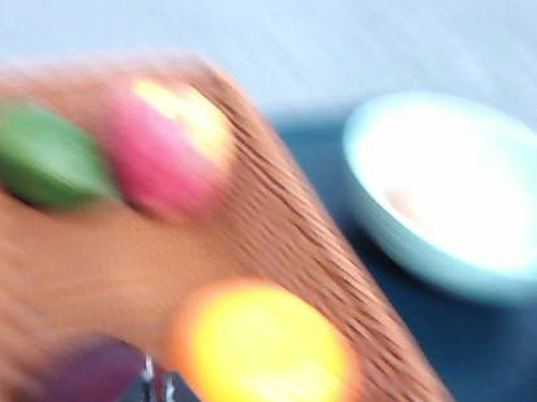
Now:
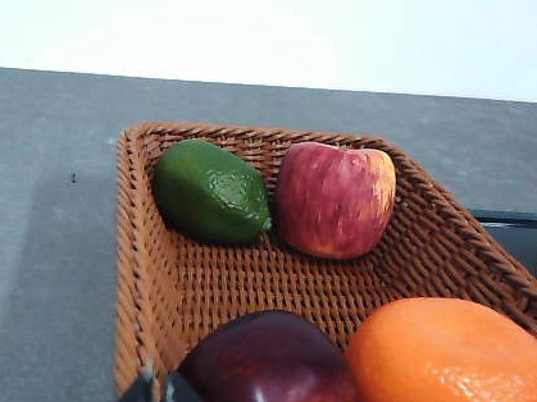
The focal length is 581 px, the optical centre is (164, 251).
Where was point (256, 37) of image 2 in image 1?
out of view
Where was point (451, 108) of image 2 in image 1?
out of view
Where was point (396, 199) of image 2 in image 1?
[241, 152]
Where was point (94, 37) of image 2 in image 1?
out of view
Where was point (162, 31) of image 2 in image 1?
out of view
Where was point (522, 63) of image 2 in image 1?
out of view
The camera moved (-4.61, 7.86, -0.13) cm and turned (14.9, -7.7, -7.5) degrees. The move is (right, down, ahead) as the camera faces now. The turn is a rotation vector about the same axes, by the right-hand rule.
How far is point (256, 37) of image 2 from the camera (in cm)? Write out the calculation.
Same point in image 1: out of view, so can't triangulate
Estimated depth ≈ 69.1 cm
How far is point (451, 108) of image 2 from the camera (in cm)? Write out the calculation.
Same point in image 1: out of view, so can't triangulate
Estimated depth ≈ 71.4 cm
